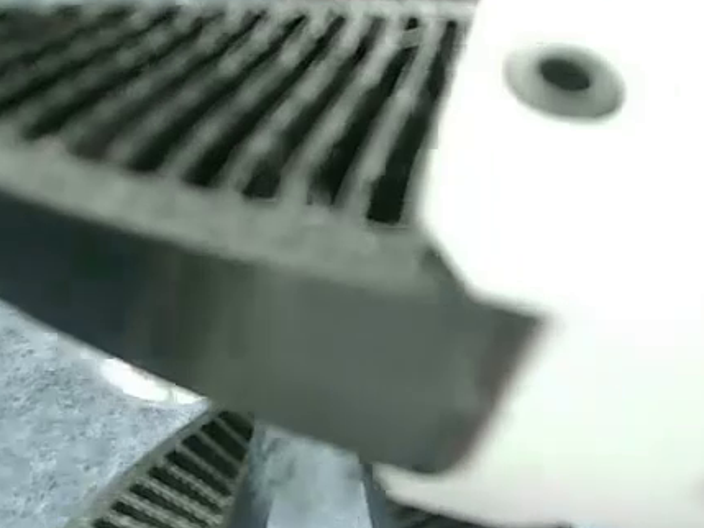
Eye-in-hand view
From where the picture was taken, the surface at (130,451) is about 19.2cm away.
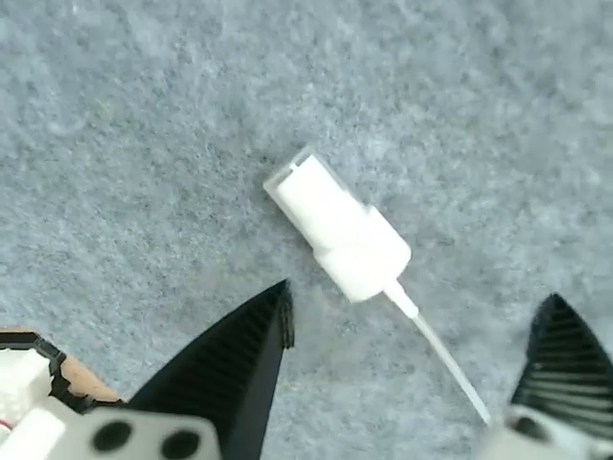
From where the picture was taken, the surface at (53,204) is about 15.1cm away.
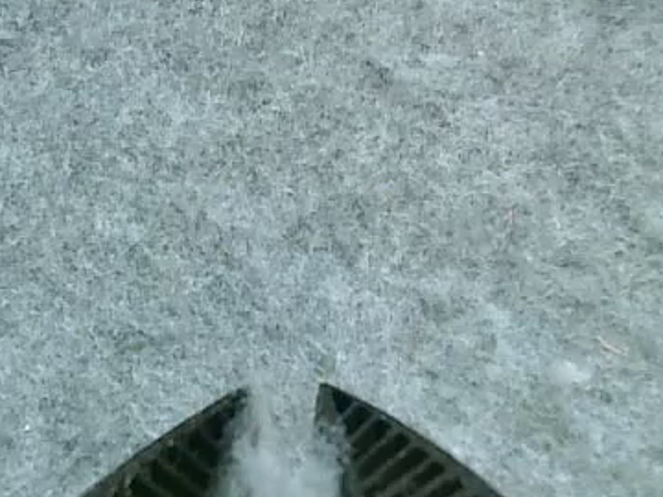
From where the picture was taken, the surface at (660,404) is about 15.0cm away.
